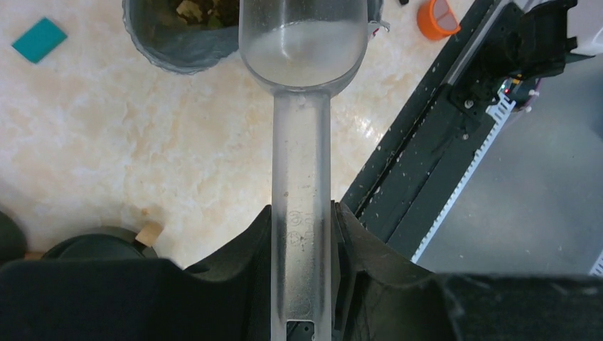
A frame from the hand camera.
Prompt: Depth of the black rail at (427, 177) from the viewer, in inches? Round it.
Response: 20 inches.

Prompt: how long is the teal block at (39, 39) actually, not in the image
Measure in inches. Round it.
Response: 2 inches.

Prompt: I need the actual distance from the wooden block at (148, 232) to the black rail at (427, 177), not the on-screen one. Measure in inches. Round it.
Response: 16 inches.

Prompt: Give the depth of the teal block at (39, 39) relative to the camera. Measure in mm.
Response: 351 millimeters.

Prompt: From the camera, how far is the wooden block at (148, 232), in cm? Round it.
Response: 37 centimeters.

